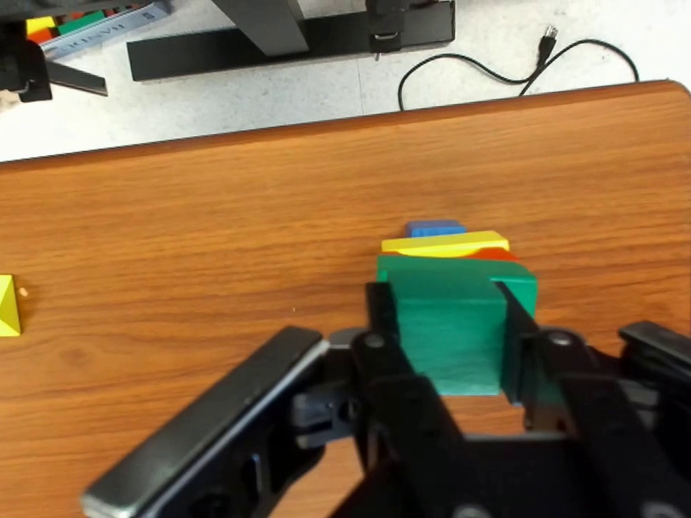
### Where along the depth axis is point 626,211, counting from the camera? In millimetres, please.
Approx. 311 millimetres

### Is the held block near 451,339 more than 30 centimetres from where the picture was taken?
No

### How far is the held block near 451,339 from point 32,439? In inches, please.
Approx. 13.2 inches

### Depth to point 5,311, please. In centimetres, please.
Approx. 33.2 centimetres

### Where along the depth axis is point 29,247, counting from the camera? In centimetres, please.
Approx. 33.9 centimetres

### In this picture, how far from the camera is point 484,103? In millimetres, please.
Approx. 312 millimetres

